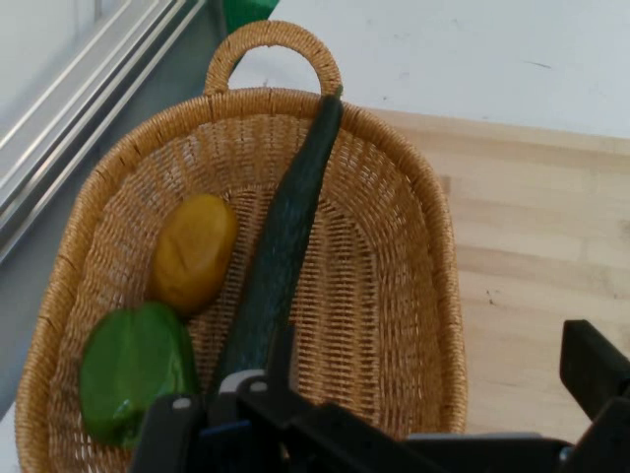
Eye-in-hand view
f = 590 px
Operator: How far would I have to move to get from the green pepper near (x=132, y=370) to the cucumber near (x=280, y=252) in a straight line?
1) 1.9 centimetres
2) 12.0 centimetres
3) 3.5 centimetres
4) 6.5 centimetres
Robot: 2
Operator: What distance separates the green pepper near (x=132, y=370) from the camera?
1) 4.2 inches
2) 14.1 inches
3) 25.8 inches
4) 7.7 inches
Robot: 2
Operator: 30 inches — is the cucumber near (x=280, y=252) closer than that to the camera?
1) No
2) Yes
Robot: 2
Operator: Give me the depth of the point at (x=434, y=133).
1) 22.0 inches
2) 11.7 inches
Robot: 1
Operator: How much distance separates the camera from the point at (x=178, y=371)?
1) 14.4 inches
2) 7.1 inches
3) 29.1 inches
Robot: 1
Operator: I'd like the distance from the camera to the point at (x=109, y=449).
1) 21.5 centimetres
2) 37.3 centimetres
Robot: 2
